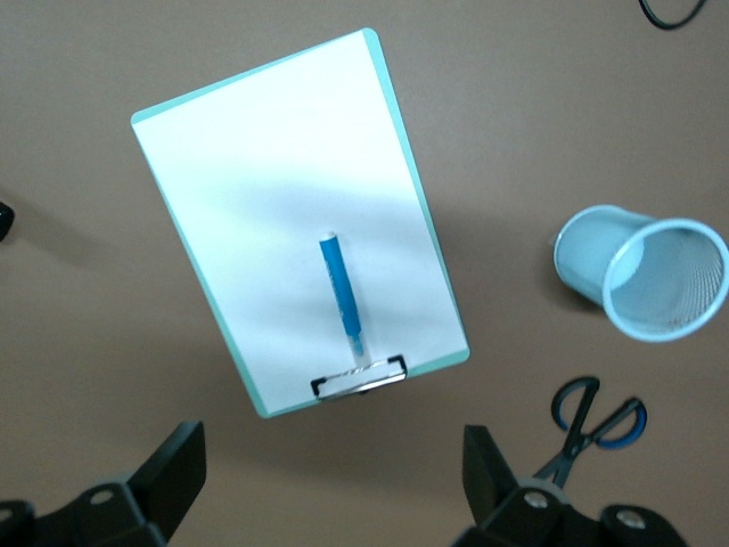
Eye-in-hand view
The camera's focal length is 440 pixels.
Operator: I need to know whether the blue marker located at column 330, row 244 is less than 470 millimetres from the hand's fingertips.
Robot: Yep.
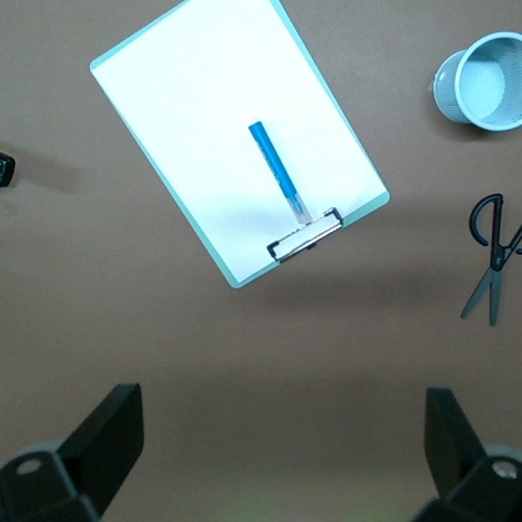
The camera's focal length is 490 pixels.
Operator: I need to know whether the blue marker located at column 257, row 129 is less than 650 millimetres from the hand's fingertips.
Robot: Yep.
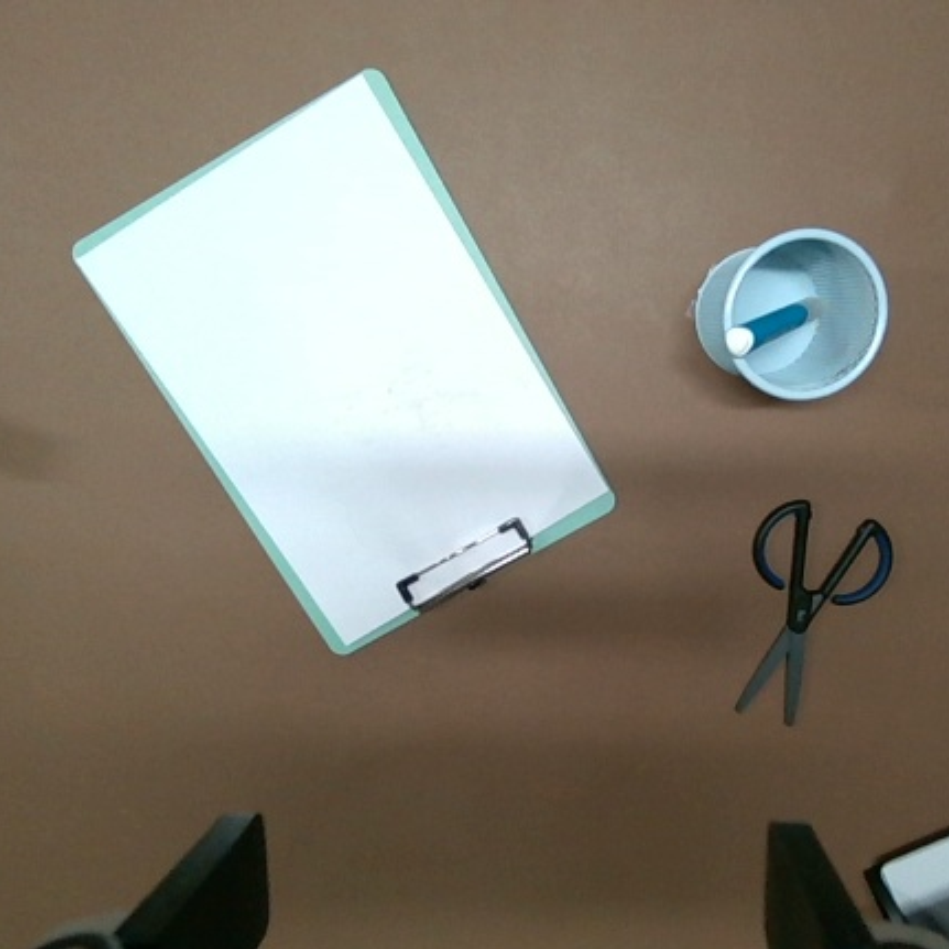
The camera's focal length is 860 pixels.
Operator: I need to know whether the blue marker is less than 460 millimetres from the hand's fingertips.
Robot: Yep.
